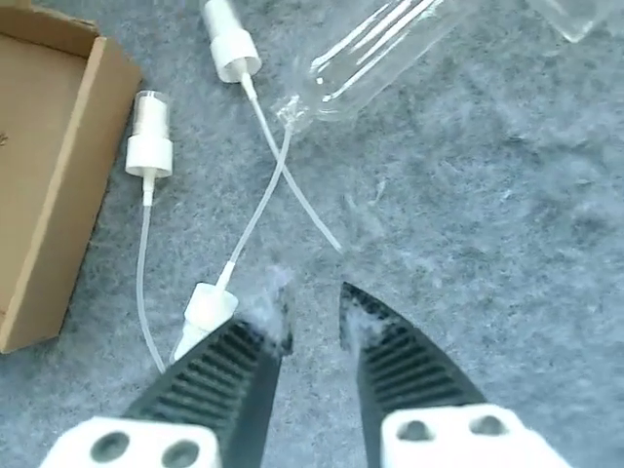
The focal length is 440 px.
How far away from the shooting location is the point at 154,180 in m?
0.240

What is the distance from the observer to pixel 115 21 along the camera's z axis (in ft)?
0.810

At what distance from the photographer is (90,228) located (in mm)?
235

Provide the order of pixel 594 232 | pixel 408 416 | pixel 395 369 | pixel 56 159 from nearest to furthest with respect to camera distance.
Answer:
pixel 408 416, pixel 395 369, pixel 594 232, pixel 56 159

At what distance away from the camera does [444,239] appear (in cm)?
22.5

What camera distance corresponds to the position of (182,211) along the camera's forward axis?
0.781 feet

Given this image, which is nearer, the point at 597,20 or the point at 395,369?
the point at 395,369

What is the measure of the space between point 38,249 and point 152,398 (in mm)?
148

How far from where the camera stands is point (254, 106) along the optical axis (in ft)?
0.752

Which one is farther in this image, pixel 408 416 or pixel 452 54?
pixel 452 54

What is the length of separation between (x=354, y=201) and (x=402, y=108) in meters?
0.054

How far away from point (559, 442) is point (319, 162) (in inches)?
7.20

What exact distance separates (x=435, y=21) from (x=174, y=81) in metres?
0.143

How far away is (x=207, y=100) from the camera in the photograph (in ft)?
0.787

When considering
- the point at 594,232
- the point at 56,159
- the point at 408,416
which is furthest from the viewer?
the point at 56,159

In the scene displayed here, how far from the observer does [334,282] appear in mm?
229

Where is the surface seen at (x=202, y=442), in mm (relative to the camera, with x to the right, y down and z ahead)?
(-18, 35, 73)

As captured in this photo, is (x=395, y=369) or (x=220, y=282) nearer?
(x=395, y=369)

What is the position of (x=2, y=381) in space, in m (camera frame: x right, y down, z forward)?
(-0.171, 0.082, 0.243)

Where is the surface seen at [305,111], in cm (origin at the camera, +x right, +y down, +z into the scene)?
(-0.3, -6.5, 23.4)

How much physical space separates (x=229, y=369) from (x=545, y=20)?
23.3 centimetres

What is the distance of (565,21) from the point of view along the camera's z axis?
0.735 ft

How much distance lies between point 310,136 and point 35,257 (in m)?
0.144
